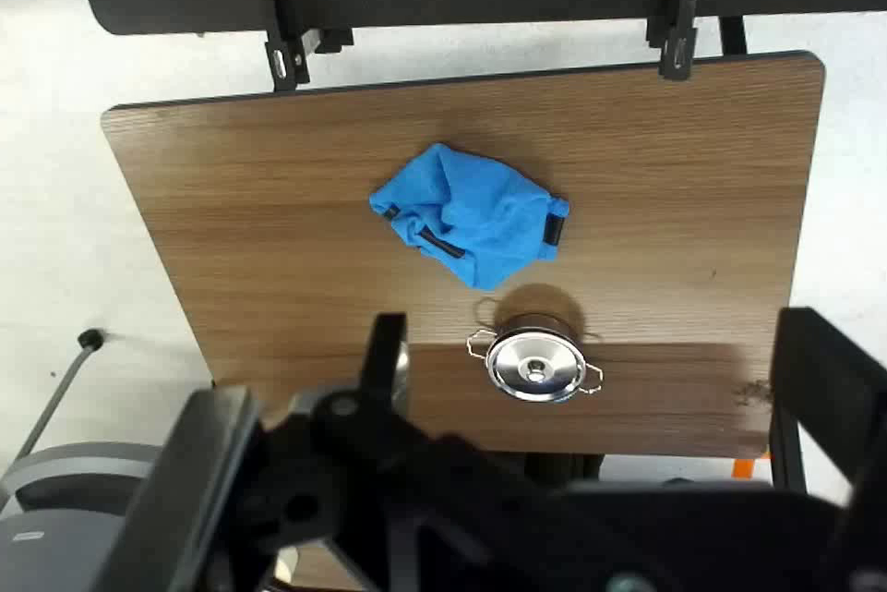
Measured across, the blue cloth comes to 11cm.
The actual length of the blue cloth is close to 15cm.
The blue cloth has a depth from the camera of 56cm.
